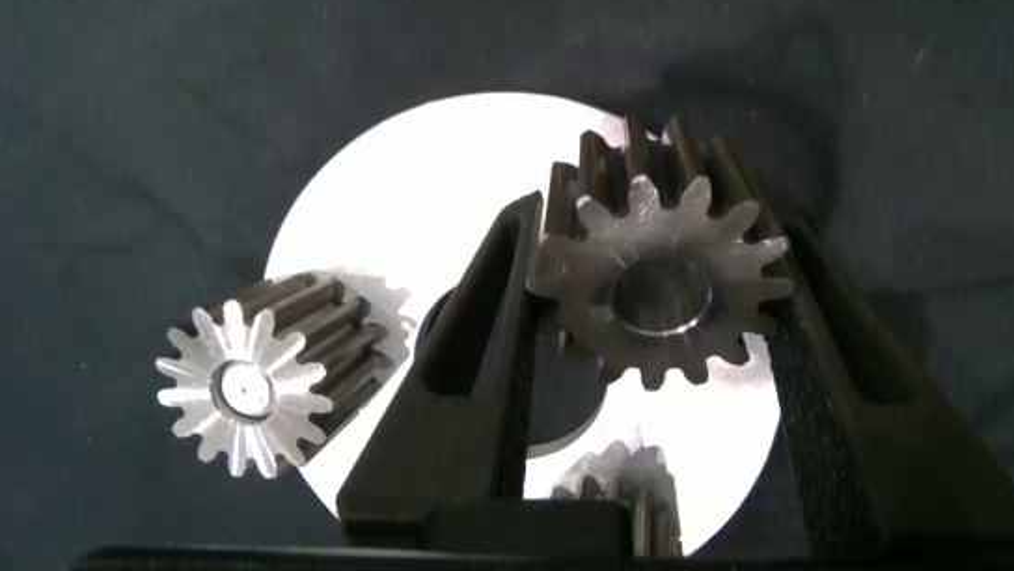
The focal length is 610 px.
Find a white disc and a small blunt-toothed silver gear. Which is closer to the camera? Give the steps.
White disc: at (394, 213), depth ≈ 15.0 cm
Small blunt-toothed silver gear: at (651, 275), depth ≈ 9.6 cm
Compare the depths: 9.6 < 15.0
Closer to the camera: small blunt-toothed silver gear
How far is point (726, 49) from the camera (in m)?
0.142
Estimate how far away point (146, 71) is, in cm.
15.7
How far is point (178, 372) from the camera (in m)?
0.128
